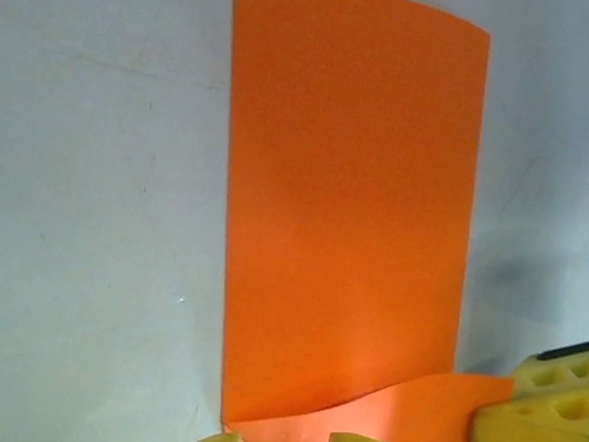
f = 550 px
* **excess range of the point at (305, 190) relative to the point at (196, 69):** 1.0 inches.
